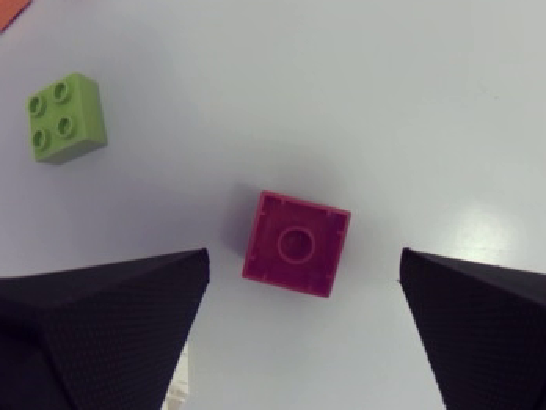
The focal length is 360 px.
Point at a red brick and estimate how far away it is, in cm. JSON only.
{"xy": [297, 239], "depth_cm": 12.5}
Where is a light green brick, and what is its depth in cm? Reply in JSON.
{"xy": [66, 117], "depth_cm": 12.3}
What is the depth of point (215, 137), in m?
0.145
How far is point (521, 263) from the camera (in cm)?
14.3
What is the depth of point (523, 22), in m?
0.152
